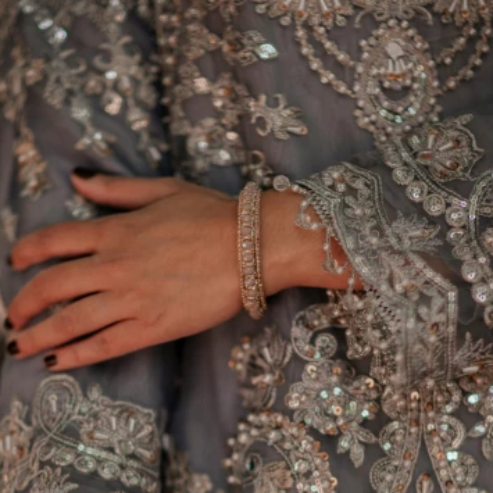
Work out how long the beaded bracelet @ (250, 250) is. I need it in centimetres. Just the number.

6.3

